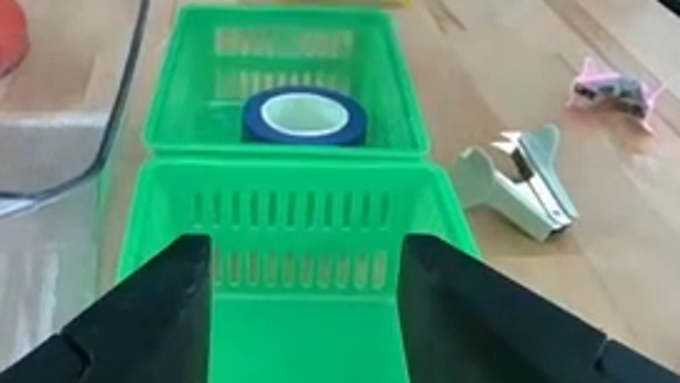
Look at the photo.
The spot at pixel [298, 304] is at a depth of 336 mm.
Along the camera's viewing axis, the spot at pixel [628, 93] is 498 mm out.
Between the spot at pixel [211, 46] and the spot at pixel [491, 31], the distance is 234 mm.
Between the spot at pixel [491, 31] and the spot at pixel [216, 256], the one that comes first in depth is the spot at pixel [216, 256].
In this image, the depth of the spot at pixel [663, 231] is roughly 406 mm.
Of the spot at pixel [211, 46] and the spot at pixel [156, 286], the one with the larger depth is the spot at pixel [211, 46].
